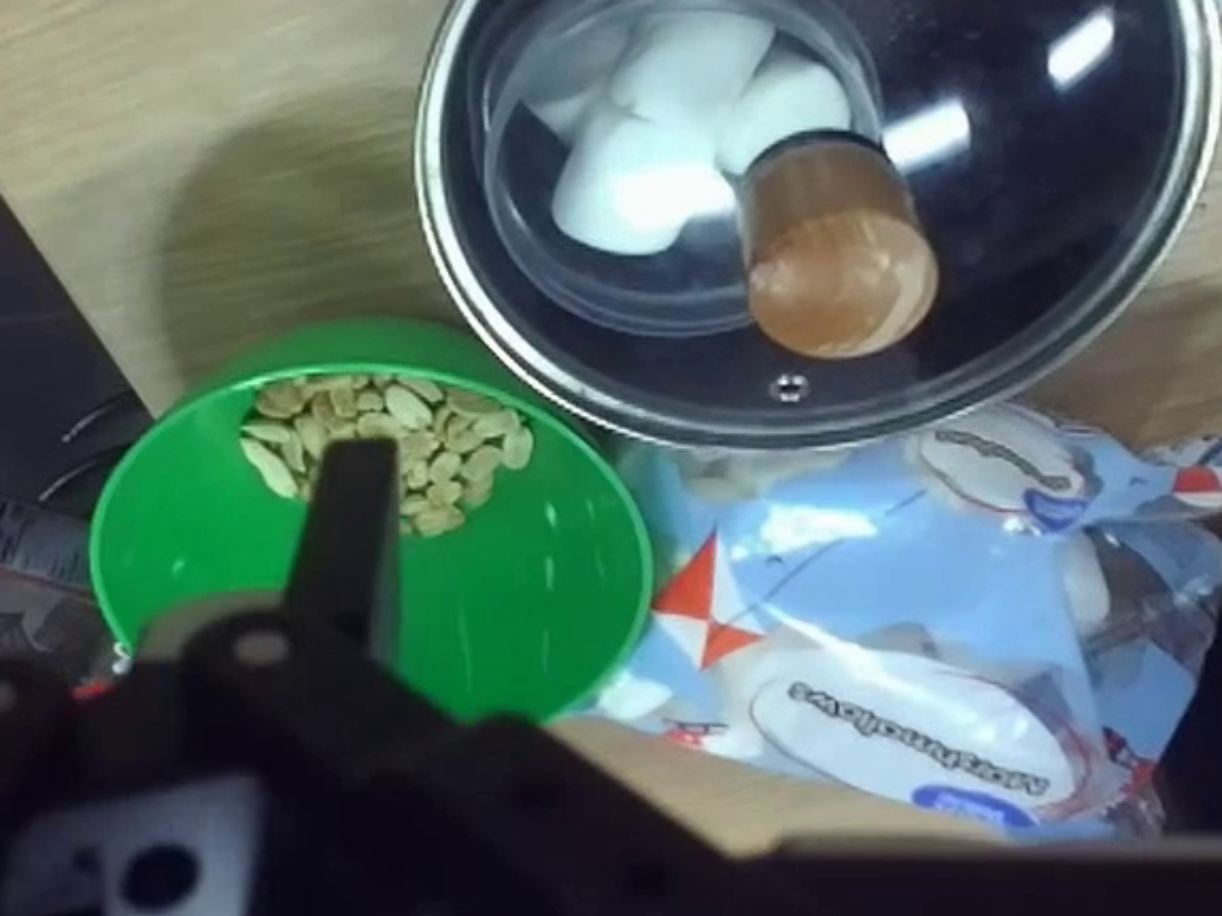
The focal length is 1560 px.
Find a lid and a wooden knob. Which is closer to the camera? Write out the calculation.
Lid: pixel (823, 86), depth ≈ 33.5 cm
Wooden knob: pixel (842, 266), depth ≈ 28.3 cm
Comparison: 28.3 < 33.5
Closer to the camera: wooden knob
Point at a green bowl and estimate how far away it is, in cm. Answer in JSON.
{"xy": [519, 585], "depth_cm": 47.0}
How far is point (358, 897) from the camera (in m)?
0.097
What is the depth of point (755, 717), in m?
0.454
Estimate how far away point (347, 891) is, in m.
0.098
